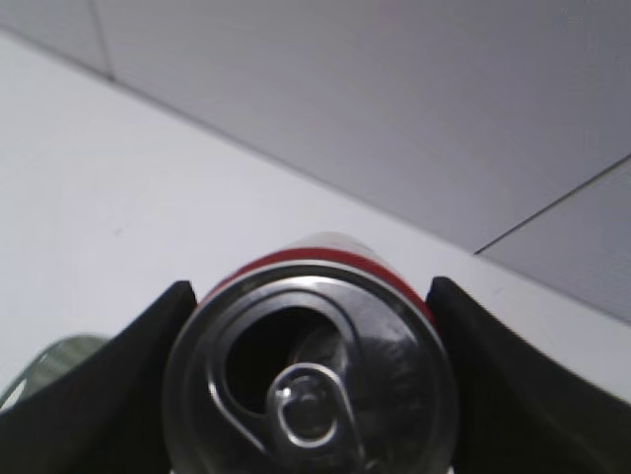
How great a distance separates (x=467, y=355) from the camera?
0.306 feet

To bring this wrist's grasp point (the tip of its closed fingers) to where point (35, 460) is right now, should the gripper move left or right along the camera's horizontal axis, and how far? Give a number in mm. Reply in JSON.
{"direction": "left", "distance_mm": 31}

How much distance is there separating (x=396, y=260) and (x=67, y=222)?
0.941ft

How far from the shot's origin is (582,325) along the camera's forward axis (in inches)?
18.16

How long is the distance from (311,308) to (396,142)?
0.30 m

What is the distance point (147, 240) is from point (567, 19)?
1.102 ft

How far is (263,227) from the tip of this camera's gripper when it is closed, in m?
0.32

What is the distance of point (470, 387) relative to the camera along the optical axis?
3.63 inches

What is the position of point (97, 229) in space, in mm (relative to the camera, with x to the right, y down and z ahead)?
(-183, 9, 404)

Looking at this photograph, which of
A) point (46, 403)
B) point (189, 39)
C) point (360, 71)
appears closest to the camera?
point (46, 403)

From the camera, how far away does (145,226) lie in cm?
41.2

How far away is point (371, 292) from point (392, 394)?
18 mm

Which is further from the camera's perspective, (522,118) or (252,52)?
(252,52)

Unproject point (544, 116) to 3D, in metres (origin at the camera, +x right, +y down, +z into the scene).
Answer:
(0.138, -0.062, 0.297)

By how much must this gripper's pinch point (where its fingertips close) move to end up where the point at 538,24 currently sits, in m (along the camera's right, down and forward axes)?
(0.114, -0.124, 0.127)

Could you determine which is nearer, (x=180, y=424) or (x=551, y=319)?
(x=180, y=424)

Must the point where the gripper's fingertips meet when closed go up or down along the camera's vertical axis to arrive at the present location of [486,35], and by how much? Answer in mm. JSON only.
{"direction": "up", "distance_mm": 125}

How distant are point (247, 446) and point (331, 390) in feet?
0.06

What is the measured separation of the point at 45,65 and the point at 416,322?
0.48 m

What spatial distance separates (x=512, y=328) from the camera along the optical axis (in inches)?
17.75

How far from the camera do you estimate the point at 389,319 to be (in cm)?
8.9

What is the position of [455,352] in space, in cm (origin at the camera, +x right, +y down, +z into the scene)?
(2.8, 2.7, 9.9)

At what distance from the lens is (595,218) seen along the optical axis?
0.36 metres

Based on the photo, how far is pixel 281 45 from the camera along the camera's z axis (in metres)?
0.33

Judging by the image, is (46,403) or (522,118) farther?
(522,118)

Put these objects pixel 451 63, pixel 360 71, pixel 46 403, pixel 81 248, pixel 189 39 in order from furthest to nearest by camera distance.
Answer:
pixel 81 248 → pixel 189 39 → pixel 360 71 → pixel 451 63 → pixel 46 403

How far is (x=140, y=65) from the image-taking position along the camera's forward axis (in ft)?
1.37
